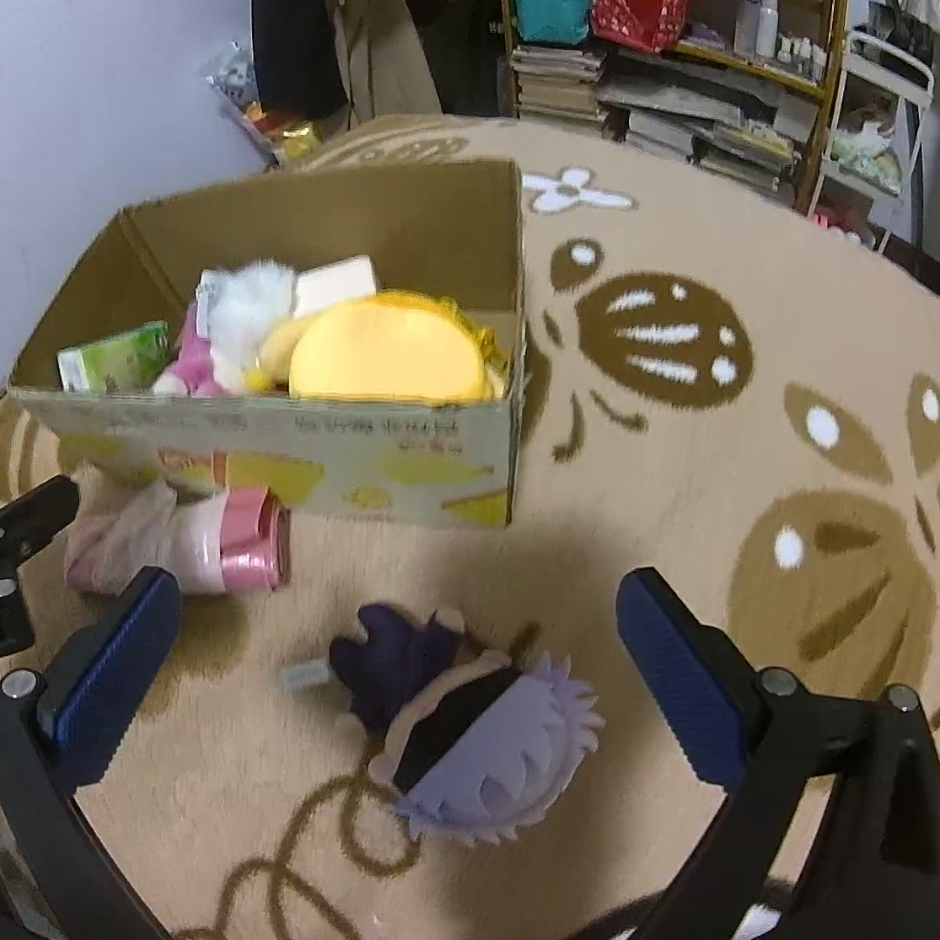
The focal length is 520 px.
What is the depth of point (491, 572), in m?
0.233
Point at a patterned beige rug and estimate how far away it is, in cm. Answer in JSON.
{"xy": [829, 458], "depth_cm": 22.3}
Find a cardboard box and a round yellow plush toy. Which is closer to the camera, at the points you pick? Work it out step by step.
Cardboard box: pixel (440, 229), depth: about 26.5 cm
Round yellow plush toy: pixel (402, 347), depth: about 21.5 cm
Depths: 21.5 < 26.5
Closer to the camera: round yellow plush toy
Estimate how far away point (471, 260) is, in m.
0.281
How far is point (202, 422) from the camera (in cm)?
19.0
